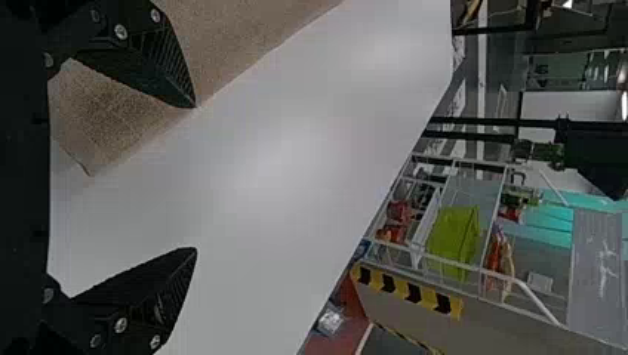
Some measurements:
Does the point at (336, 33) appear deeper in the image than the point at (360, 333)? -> nope
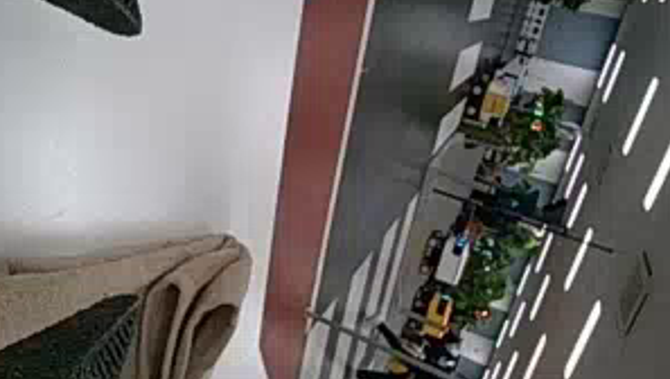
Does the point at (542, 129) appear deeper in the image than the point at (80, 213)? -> yep
